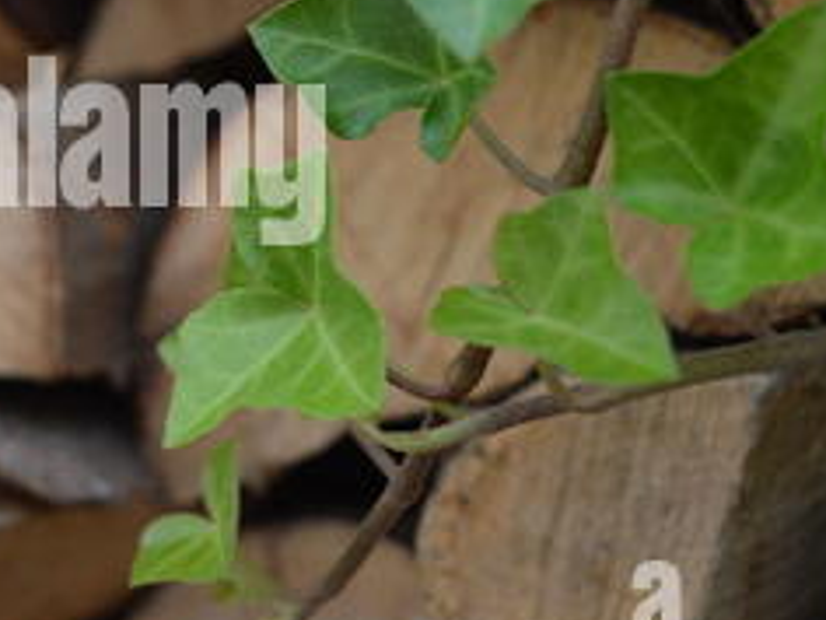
Find the distance between the brown log @ (460, 225) and the camera. (Unit: meters)
roughly 0.637 m
